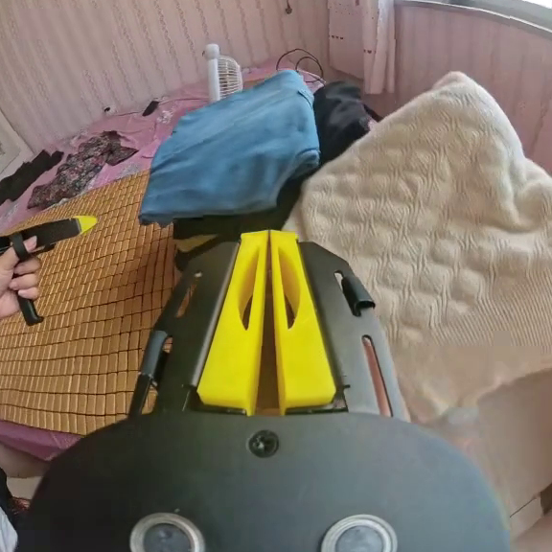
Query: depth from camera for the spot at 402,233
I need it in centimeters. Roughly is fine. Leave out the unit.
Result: 22
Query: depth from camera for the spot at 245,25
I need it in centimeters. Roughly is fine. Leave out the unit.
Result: 132
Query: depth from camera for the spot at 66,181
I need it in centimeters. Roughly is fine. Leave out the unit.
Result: 89
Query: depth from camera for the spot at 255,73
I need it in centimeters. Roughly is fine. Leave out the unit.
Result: 139
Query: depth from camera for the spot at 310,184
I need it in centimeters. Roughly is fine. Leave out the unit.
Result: 29
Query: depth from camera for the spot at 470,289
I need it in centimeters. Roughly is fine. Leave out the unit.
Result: 18
